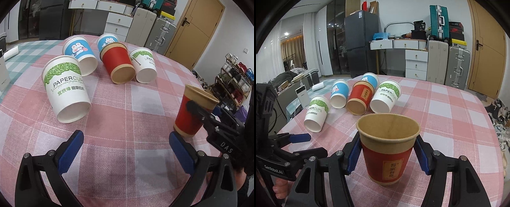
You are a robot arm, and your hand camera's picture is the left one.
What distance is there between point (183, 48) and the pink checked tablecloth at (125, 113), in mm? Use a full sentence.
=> The distance from point (183, 48) to the pink checked tablecloth at (125, 113) is 2425 mm.
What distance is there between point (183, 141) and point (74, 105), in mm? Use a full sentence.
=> The distance from point (183, 141) to point (74, 105) is 127 mm.
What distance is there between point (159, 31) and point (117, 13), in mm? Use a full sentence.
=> The distance from point (159, 31) to point (117, 13) is 661 mm.
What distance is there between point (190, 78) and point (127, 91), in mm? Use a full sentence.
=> The distance from point (190, 78) to point (127, 91) is 391 mm.
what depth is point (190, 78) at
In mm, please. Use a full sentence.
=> Seen from the camera, point (190, 78) lies at a depth of 434 mm.
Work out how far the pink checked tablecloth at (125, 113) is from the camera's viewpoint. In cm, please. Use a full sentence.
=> The camera sees the pink checked tablecloth at (125, 113) at a depth of 18.6 cm.
